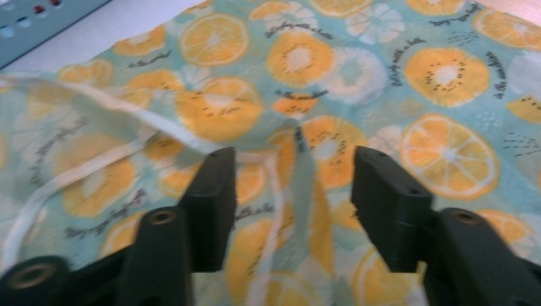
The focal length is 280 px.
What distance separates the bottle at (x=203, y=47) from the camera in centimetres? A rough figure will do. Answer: Bottle not found.
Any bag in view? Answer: Yes.
